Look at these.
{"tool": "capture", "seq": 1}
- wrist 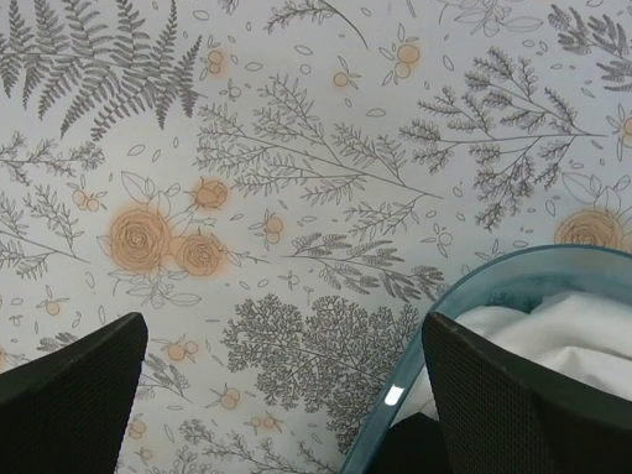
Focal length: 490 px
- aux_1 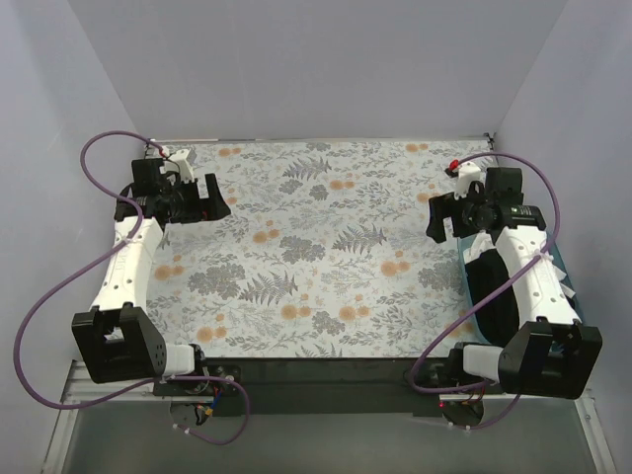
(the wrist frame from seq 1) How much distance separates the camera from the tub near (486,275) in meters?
It's about 0.238 metres away.

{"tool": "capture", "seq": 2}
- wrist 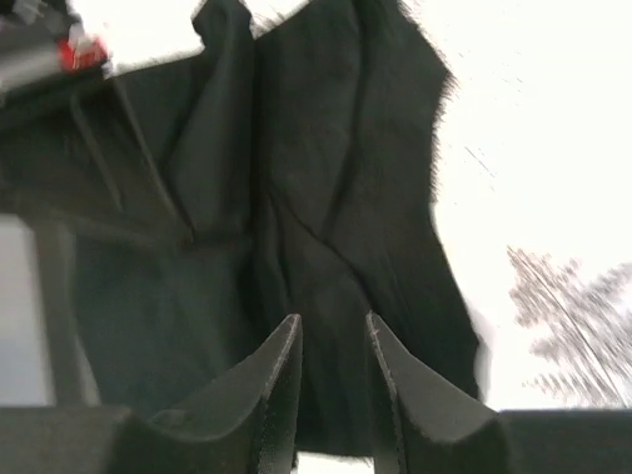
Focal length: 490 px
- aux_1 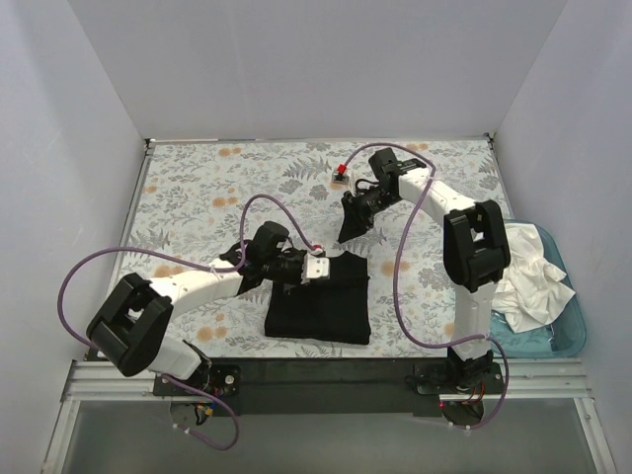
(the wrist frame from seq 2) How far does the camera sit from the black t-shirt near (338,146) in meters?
The depth is 0.259 metres.

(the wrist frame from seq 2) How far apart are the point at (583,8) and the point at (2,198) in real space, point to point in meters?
Around 0.233 metres.

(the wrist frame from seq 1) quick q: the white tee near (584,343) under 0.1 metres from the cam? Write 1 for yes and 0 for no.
0

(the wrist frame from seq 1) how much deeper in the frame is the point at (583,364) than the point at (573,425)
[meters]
That's about 0.168 metres.

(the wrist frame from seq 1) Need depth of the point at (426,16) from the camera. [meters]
Depth: 0.297 metres.

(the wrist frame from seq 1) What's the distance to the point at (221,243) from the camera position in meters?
0.308 metres or so.

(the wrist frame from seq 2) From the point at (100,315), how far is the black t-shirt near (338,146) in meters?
Around 0.186 metres, point to point.

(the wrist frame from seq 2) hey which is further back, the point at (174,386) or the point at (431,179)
The more distant is the point at (174,386).

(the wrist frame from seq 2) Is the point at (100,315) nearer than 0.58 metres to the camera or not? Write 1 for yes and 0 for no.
1

